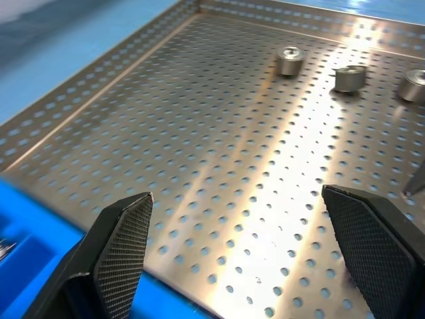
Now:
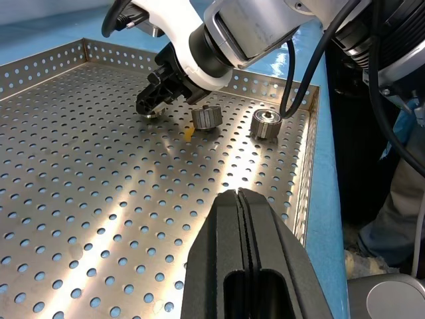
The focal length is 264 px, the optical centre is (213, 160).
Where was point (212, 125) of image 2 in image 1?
[357, 88]
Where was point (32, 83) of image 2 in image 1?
[160, 42]
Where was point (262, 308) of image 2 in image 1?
on the gripper
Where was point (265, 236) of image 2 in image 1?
on the gripper
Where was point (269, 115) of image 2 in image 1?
[421, 77]
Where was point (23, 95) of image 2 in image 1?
[159, 56]
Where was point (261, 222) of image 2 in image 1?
on the gripper
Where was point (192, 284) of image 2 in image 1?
on the gripper
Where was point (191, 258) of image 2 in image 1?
on the gripper
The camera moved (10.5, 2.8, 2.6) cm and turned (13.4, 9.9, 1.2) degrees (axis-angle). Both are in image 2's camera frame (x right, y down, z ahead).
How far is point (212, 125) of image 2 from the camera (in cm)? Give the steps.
In image 1: (357, 88)
Lens distortion: small
With the camera's turn undone = (357, 88) rotated by (-13.4, -9.9, -1.2) degrees = (298, 152)
Parallax in x = 298 - 212 = 86 px
Pixels from centre = 298 - 213 = 85 px
Depth = (focal length × move right - pixels from centre × move ahead) / parallax = (264 × 10.5 - 85 × 2.6) / 86 = (2772 - 221) / 86 = 2551 / 86 = 29.7 cm
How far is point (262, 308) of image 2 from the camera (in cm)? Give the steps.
In image 1: it moves with the camera, so can't triangulate
Estimated depth ≈ 6.7 cm
